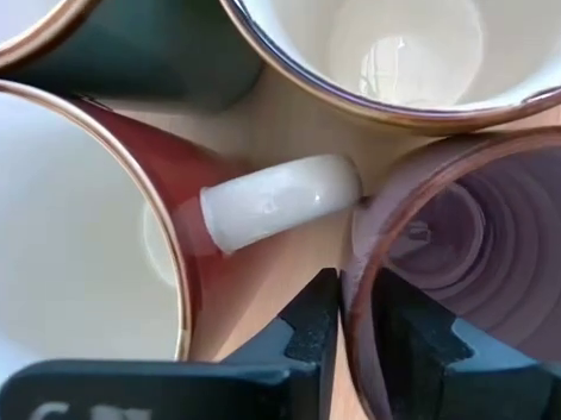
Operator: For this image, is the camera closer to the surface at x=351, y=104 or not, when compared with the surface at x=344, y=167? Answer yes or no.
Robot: Yes.
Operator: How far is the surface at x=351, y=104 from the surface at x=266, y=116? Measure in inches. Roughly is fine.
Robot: 5
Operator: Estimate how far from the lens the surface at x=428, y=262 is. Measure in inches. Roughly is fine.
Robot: 7
